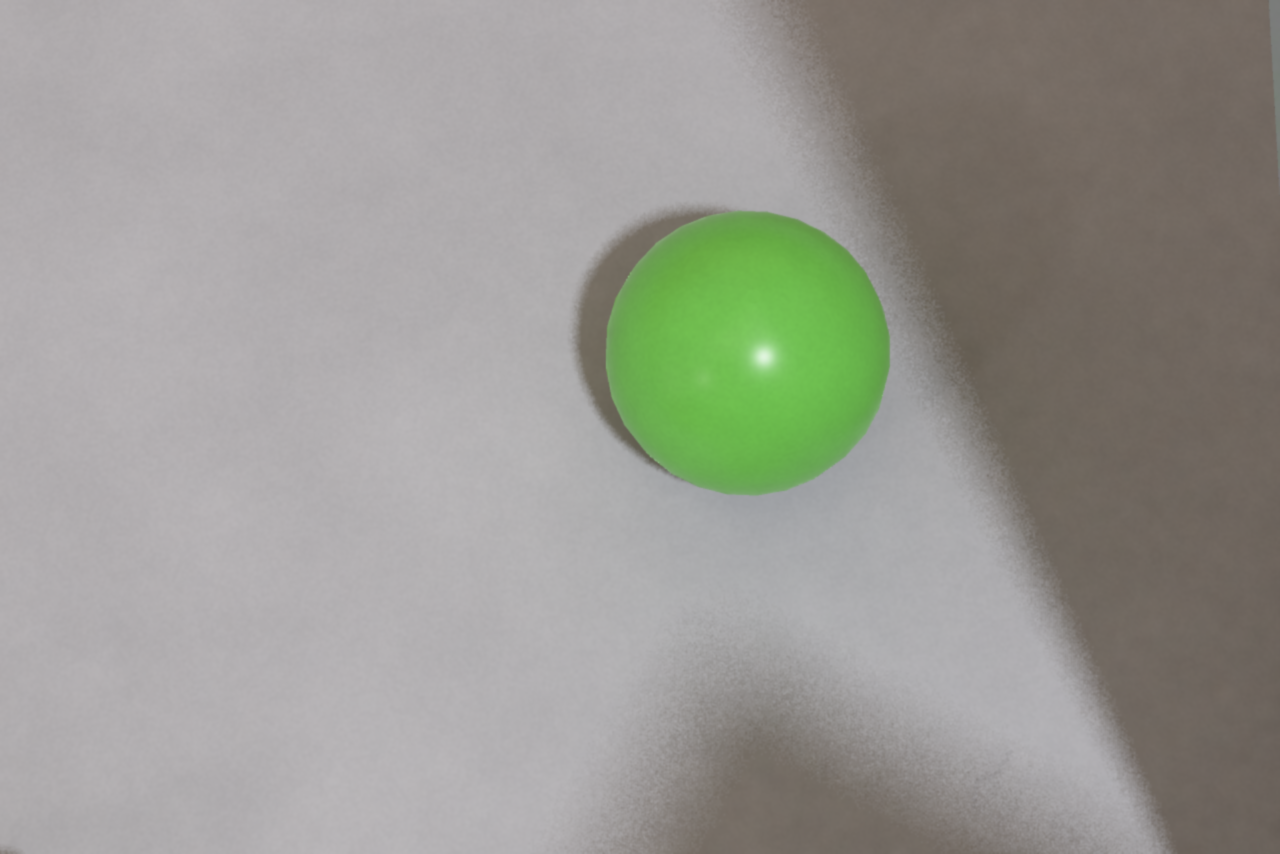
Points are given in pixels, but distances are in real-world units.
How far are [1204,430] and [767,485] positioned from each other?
0.070m

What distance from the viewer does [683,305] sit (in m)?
0.377

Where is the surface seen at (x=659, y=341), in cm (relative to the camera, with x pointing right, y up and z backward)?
(0.3, 1.2, -37.8)

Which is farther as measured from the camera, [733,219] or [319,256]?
[319,256]

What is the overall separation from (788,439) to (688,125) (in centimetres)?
7.0

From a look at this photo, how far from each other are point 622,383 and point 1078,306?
76 millimetres

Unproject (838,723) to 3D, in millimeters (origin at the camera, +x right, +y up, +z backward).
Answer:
(28, -42, -396)

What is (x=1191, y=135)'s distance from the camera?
0.428m

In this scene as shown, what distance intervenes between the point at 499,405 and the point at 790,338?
5.6 centimetres

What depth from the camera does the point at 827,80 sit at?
1.415 ft

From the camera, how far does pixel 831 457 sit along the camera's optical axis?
38.6 cm

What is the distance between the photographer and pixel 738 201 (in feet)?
1.391

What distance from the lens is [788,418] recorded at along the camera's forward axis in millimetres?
377

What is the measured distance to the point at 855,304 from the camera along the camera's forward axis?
38.1 cm

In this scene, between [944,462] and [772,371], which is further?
[944,462]

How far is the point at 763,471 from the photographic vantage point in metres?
0.383

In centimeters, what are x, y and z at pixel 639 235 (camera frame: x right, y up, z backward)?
(0.0, 2.9, -42.2)

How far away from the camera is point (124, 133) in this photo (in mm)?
428

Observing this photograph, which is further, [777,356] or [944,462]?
[944,462]

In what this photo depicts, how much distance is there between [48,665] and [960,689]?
129 mm
